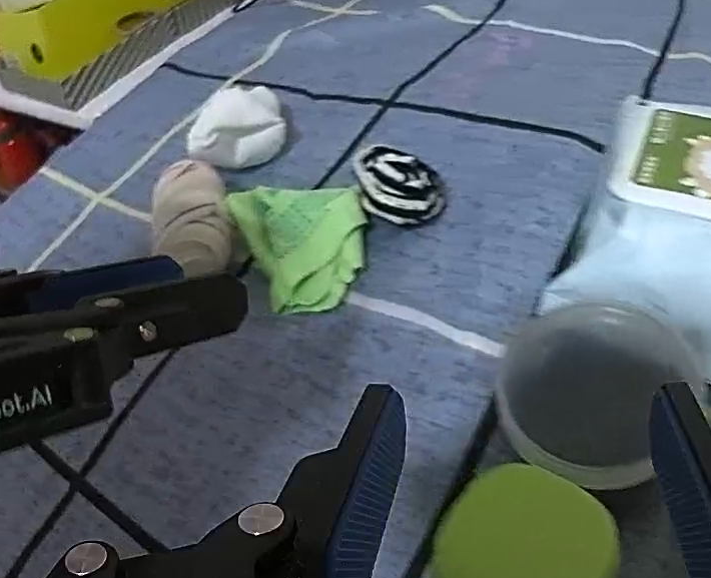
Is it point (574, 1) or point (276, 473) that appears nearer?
point (276, 473)

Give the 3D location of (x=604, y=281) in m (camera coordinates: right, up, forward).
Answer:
(0.097, 0.002, 0.229)

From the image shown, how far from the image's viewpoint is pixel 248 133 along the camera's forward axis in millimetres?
387

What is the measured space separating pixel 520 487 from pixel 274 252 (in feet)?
0.627

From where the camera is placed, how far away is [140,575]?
8.0cm

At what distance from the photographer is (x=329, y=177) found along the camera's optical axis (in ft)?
1.280

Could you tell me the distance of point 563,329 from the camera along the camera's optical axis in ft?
0.686

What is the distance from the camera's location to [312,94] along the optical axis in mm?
464

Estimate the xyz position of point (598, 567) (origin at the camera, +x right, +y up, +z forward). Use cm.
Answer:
(6.3, -8.0, 15.1)

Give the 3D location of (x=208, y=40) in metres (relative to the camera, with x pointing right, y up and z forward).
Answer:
(-0.158, 0.239, 0.573)

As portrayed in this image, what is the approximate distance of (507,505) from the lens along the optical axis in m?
0.171

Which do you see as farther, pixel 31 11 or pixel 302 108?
pixel 31 11

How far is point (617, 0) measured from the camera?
49.3cm

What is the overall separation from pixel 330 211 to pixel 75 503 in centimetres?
20.4

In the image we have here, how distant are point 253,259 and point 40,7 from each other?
432 mm

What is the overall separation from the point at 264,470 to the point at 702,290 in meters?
0.198

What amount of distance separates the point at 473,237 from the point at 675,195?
4.91 inches

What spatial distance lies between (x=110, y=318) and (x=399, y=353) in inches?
6.41

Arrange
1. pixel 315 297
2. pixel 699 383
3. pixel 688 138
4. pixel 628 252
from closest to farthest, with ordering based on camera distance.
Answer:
pixel 699 383 → pixel 628 252 → pixel 688 138 → pixel 315 297

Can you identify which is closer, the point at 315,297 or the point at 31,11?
the point at 315,297

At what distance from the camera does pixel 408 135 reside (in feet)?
1.310

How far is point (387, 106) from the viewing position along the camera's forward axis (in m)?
0.429

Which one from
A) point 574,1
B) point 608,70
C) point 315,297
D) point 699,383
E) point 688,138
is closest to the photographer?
point 699,383
